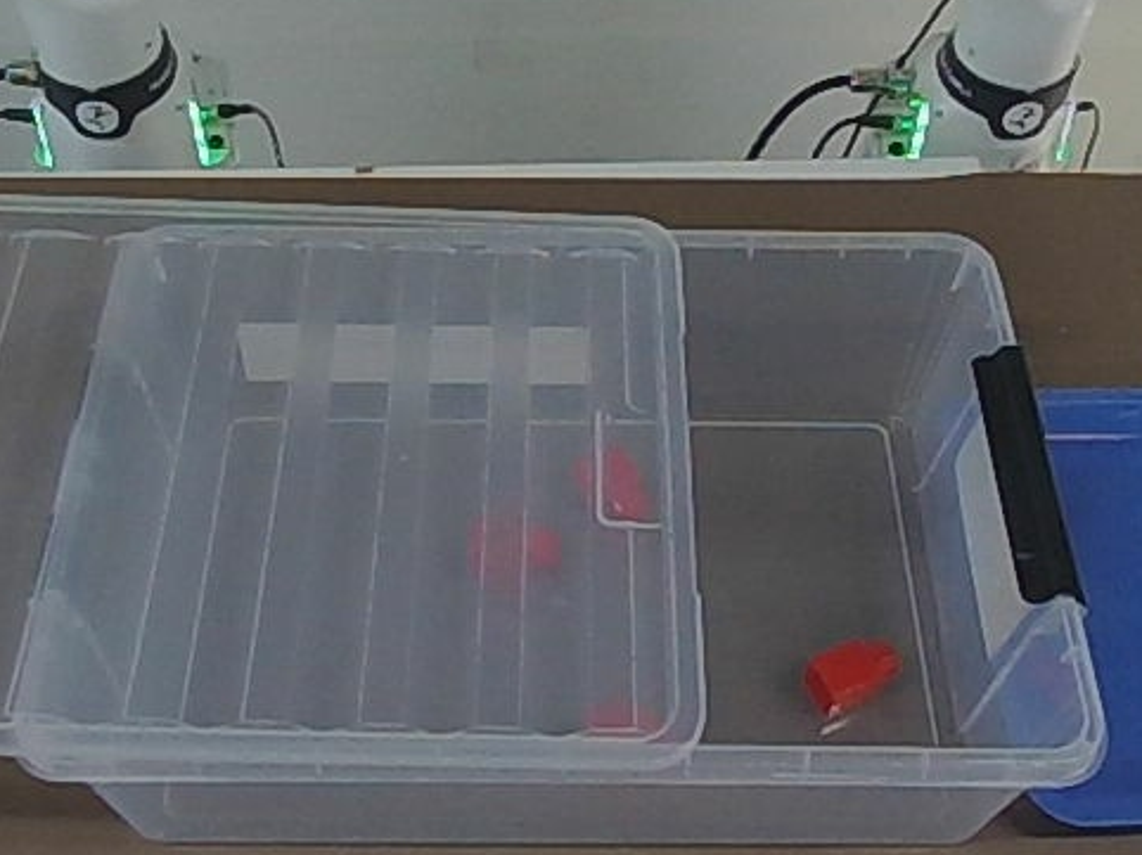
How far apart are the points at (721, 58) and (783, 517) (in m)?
1.06
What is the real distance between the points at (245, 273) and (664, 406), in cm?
28.7
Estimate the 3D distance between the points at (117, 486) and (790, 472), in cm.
48.3
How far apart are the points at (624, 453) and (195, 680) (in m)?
0.28
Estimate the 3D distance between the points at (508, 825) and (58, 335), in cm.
41.6
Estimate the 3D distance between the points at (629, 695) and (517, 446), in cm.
17.0
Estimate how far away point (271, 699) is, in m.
0.76
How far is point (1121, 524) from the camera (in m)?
1.04
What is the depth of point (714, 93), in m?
1.98
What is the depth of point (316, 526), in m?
0.83
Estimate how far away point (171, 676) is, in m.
0.77
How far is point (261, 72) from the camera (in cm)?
192.4
